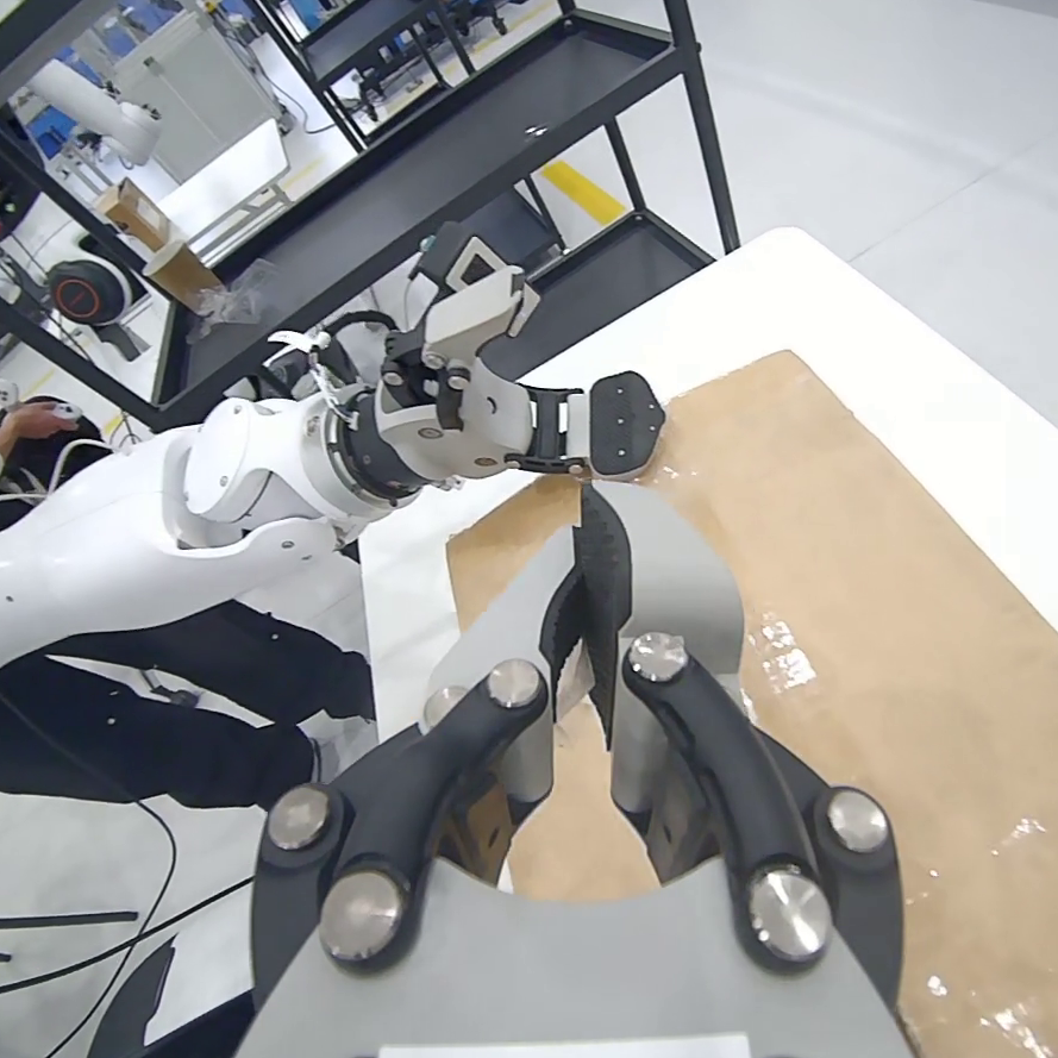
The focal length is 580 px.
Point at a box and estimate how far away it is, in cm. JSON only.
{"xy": [177, 273], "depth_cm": 77.2}
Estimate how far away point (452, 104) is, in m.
0.841
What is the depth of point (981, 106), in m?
1.401
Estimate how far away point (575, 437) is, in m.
0.310
